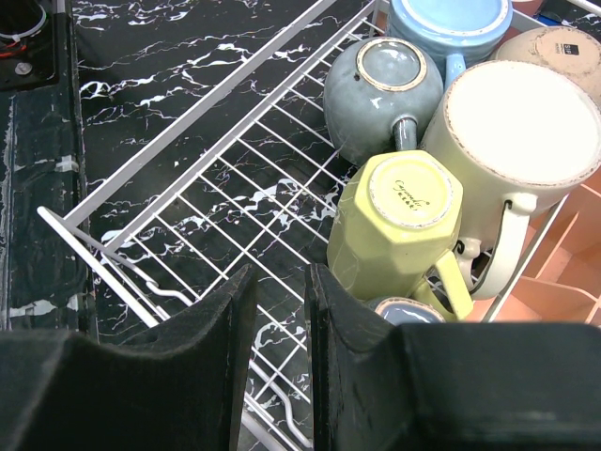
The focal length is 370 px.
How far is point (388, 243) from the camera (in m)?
0.20
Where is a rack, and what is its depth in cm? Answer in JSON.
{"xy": [268, 218], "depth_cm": 37.3}
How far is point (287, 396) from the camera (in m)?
0.31
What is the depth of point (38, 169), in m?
0.40
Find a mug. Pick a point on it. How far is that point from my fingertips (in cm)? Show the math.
Where the fingertips would meet: pixel (281, 270), depth ≈ 14.9 cm
Mug: pixel (518, 145), depth ≈ 21.7 cm
Forward = object depth - fingertip depth = 21.7 - 14.9 = 6.8 cm
Right of the fingertips ≈ 13.7 cm
Down from the fingertips ≈ -6.6 cm
Total distance = √(forward² + right² + down²) = √(6.8² + 13.7² + (-6.6)²) = 16.7 cm
